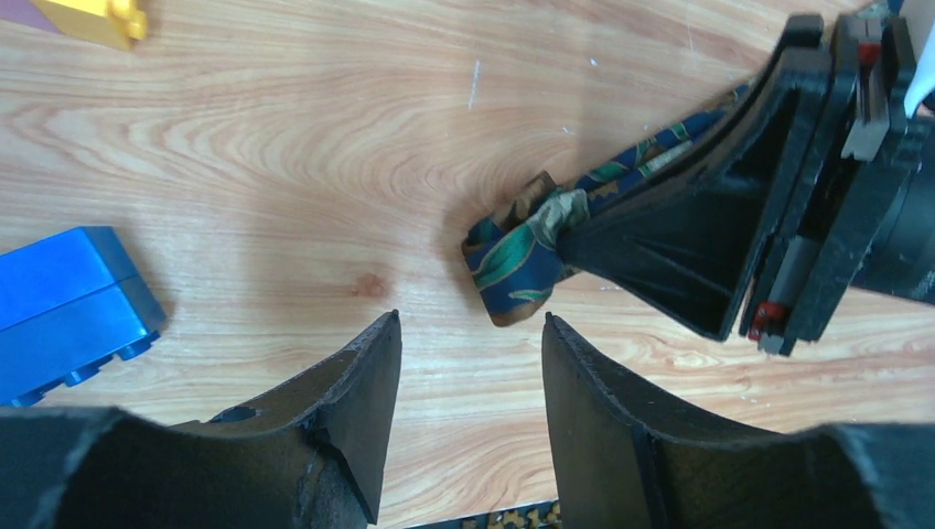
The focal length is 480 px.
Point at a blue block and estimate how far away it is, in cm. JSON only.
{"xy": [83, 314], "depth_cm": 14.3}
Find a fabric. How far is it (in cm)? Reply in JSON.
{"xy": [517, 267], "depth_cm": 19.9}
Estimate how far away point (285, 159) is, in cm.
19.2
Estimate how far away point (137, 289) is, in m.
0.161
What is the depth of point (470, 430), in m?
0.236
